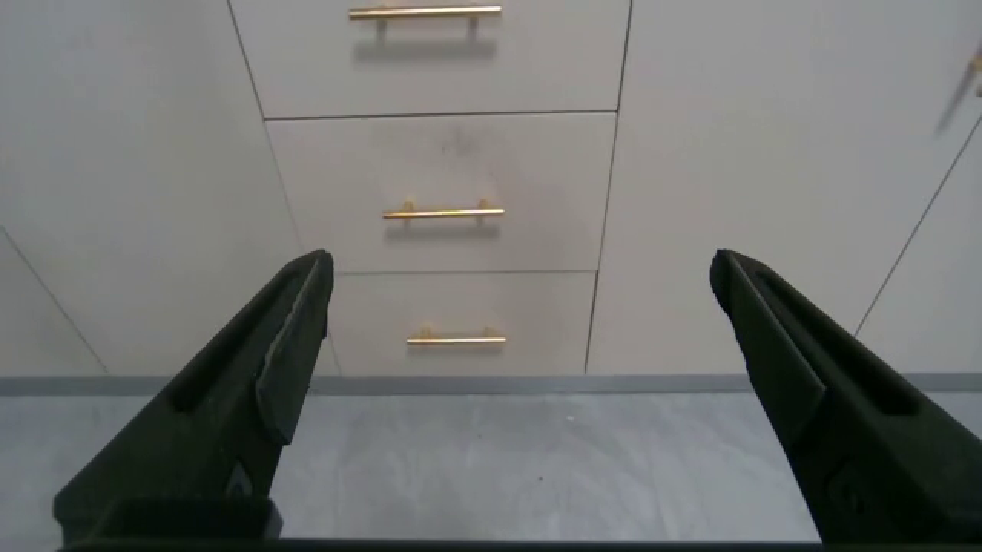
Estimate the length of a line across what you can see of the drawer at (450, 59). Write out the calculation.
Physical size: about 40.5 cm
Endpoints: (247, 59), (622, 59)
Size in the image = 622 - 247 = 375 px
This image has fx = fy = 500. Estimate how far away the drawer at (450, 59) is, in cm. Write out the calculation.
Distance = focal length * physical size / size in the image = 500 * 40.5 / 375 = 54.0 cm
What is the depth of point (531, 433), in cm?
82.5
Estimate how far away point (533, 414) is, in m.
0.84
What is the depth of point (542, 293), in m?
0.76
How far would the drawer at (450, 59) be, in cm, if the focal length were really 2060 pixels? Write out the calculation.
Distance = focal length * physical size / size in the image = 2060 * 40.5 / 375 = 222.5 cm
